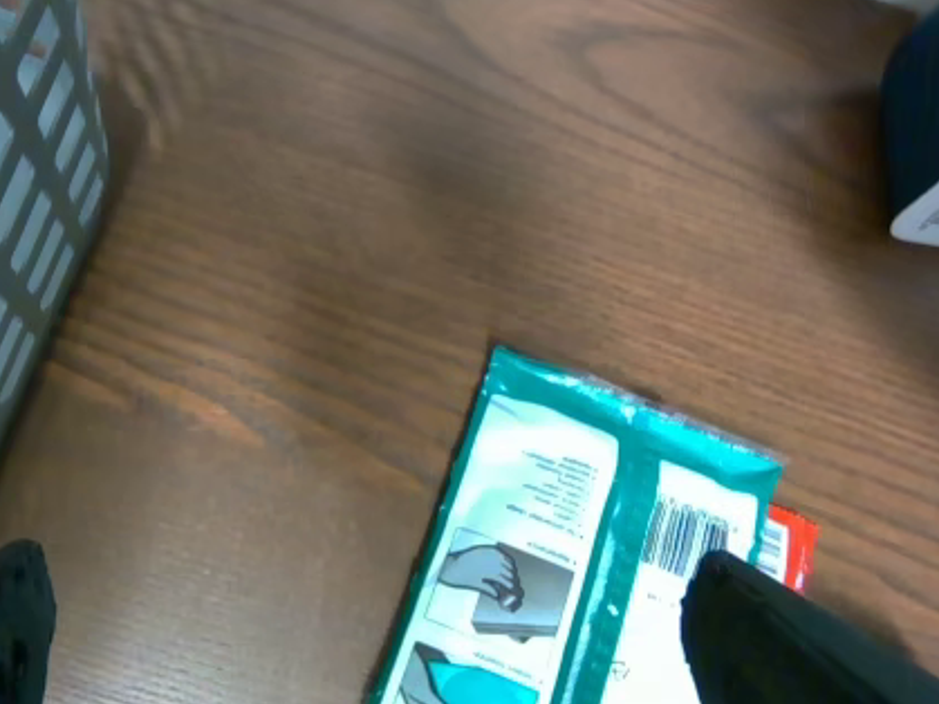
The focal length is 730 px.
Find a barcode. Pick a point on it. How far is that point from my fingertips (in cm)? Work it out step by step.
Where the fingertips would meet: at (372, 591), depth ~ 9.5 cm
Barcode: at (684, 530), depth ~ 30.6 cm
Forward = object depth - fingertip depth = 30.6 - 9.5 = 21.1 cm
Right of the fingertips ~ 13.0 cm
Down from the fingertips ~ 4.9 cm
Straight-line distance = sqrt(forward**2 + right**2 + down**2) = sqrt(21.1**2 + 13.0**2 + 4.9**2) = 25.3 cm
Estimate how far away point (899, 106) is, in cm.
38.4
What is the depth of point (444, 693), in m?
0.276
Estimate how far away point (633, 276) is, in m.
0.356
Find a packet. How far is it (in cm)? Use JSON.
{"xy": [601, 489], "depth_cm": 30.7}
